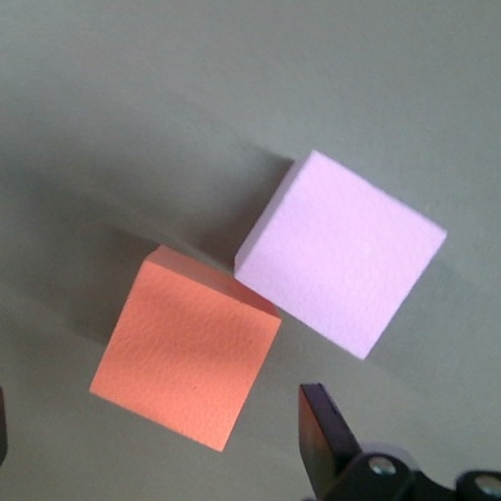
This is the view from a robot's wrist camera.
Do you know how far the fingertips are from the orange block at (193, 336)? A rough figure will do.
Around 40 millimeters to the orange block at (193, 336).
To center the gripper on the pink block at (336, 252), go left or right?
My answer: right.
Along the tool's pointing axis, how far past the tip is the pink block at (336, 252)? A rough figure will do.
35 millimeters along the approach axis.
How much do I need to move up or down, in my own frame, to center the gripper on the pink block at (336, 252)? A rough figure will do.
Just 39 millimeters up.
